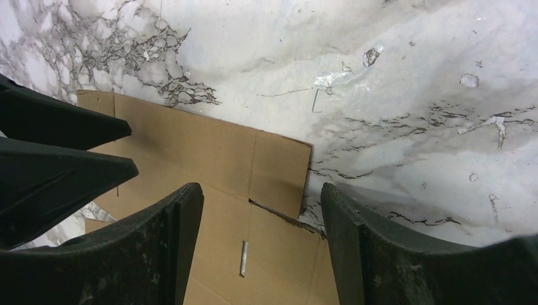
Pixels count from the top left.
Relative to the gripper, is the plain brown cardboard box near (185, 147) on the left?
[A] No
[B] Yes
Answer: B
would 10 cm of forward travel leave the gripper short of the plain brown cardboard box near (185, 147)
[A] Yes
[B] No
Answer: B
